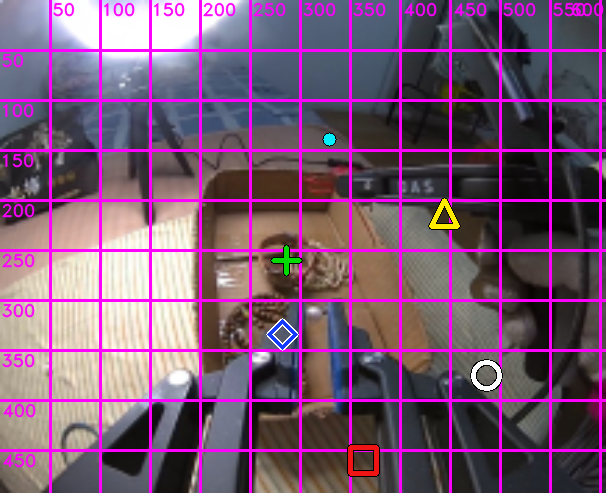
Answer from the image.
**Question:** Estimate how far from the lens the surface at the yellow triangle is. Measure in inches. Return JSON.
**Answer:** {"answer_in": 42.7}

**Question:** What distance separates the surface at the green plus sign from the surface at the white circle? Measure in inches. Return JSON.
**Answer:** {"answer_in": 11.1}

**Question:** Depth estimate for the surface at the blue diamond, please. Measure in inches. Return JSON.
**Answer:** {"answer_in": 3.6}

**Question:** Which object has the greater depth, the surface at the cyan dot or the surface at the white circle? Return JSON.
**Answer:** {"answer": "surface at the cyan dot"}

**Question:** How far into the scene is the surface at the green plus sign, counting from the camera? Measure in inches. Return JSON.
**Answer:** {"answer_in": 11.5}

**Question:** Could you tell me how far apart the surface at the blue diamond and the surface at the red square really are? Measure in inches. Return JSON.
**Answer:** {"answer_in": 6.9}

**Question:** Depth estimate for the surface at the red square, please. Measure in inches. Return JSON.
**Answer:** {"answer_in": 6.4}

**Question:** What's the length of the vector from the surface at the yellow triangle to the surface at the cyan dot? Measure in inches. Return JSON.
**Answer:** {"answer_in": 31.4}

